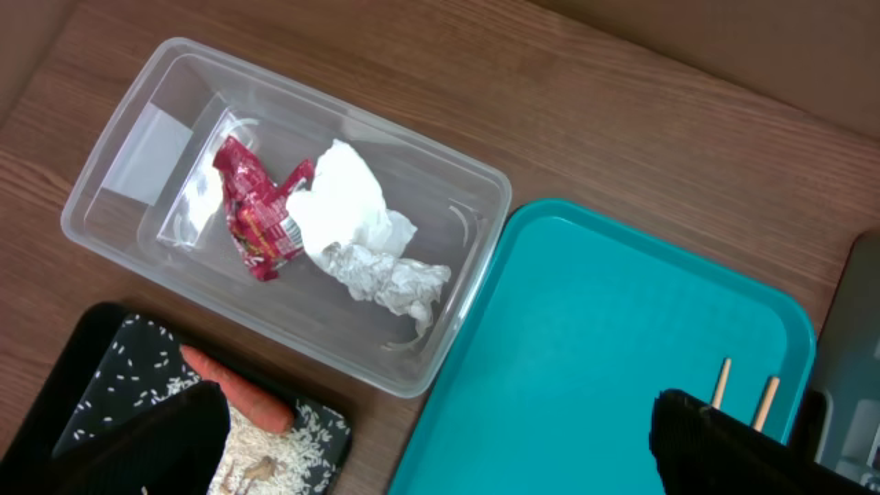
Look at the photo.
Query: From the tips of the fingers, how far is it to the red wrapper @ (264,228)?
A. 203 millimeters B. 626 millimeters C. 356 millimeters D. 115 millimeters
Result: C
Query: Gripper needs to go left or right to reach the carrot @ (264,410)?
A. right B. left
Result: B
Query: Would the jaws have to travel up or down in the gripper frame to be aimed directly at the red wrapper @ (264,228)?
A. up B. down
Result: B
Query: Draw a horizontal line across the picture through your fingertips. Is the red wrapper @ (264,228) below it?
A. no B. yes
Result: A
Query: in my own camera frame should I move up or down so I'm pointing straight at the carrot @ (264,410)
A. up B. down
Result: B
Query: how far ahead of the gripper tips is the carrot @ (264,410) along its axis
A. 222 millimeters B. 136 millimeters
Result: A
